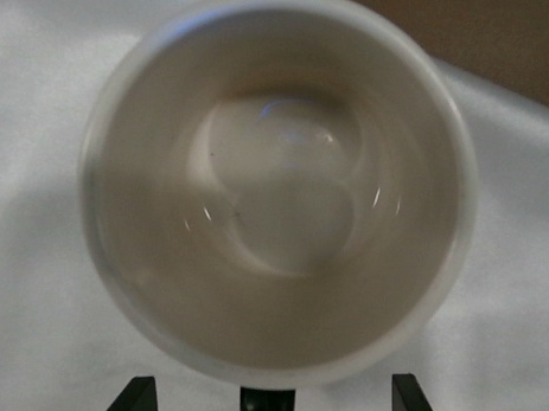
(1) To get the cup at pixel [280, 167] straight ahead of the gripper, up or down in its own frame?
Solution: up
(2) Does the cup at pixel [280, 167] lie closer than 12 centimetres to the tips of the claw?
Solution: yes
